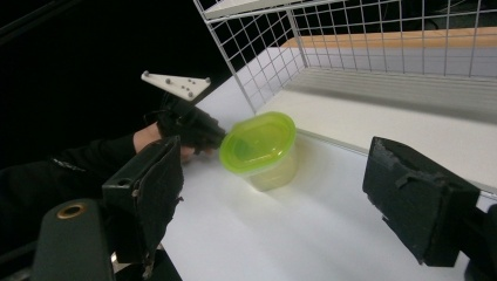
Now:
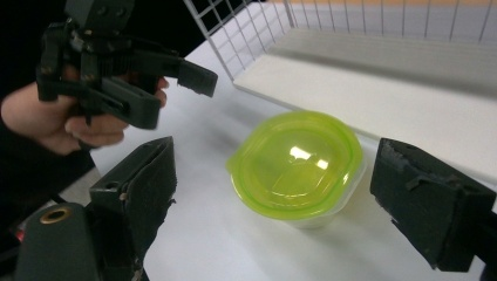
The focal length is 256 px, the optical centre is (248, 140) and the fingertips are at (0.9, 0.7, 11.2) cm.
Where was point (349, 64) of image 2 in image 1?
[359, 98]
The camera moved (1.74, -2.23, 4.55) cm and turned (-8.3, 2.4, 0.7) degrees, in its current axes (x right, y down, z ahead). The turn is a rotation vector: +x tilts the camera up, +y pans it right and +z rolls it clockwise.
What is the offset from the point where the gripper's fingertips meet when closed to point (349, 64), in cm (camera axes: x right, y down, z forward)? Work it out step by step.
Match in image 1: (359, 98)
Lens distortion: small
With the camera's turn undone = (359, 98) rotated by (8.3, -2.4, -0.7) degrees = (349, 58)
Disparity in y = 58 - 64 = -6 px, too small to triangulate
Depth by eye ≈ 32.5 cm
Right of the camera ≈ 13.0 cm
Down from the camera ≈ -9.6 cm
From the fingertips = (right, down, depth) - fingertips = (13.0, -9.6, 32.5) - (0.9, 0.7, 11.2) = (12.1, -10.3, 21.3) cm
Between the fingers? no
